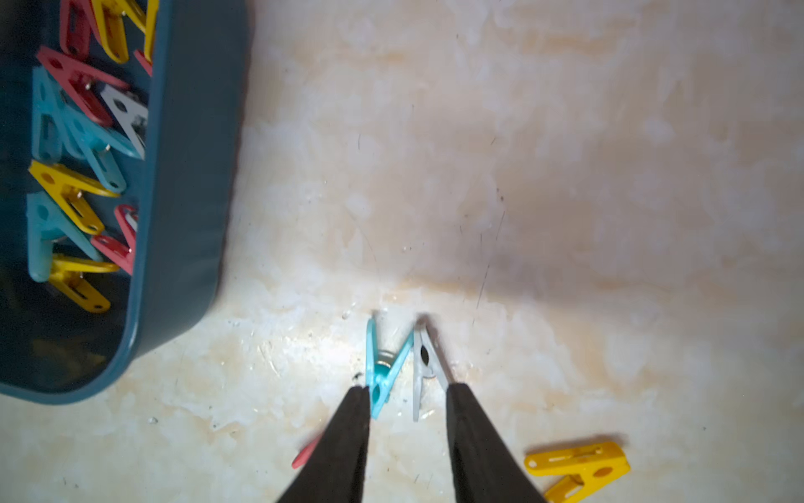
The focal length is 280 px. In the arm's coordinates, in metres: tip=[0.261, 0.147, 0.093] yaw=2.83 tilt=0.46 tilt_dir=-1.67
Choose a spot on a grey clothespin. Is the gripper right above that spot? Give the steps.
Grey clothespin: pixel (428, 365)
Where the gripper would land: (423, 337)
Gap right in the image ~ 0.003 m
Gap up in the image ~ -0.018 m
Image right, in the arm's axes = (cos(yaw), sin(yaw)) = (cos(2.83), sin(2.83)) = (-0.952, 0.307)
Image up, in the arm's axes = (-sin(yaw), cos(yaw)) = (-0.307, -0.952)
Move = gap right * image right + gap up * image up = 0.003 * (-0.952, 0.307) + (-0.018) * (-0.307, -0.952) = (0.003, 0.018) m
Target = tip + move = (0.261, 0.147) + (0.003, 0.018) = (0.264, 0.165) m
Length of the move = sqrt(0.003**2 + 0.018**2) = 0.018 m
Lined up (within 0.02 m)? 0.018 < 0.02, so yes
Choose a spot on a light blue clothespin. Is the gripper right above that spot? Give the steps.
Light blue clothespin: pixel (383, 369)
Where the gripper would land: (423, 337)
Gap right in the image ~ -0.025 m
Gap up in the image ~ -0.020 m
Image right, in the arm's axes = (cos(yaw), sin(yaw)) = (cos(2.83), sin(2.83)) = (-0.952, 0.307)
Image up, in the arm's axes = (-sin(yaw), cos(yaw)) = (-0.307, -0.952)
Move = gap right * image right + gap up * image up = -0.025 * (-0.952, 0.307) + (-0.020) * (-0.307, -0.952) = (0.030, 0.011) m
Target = tip + move = (0.261, 0.147) + (0.030, 0.011) = (0.291, 0.158) m
Length of the move = sqrt(0.030**2 + 0.011**2) = 0.032 m
Lined up (within 0.02 m)? 0.032 >= 0.02, so no
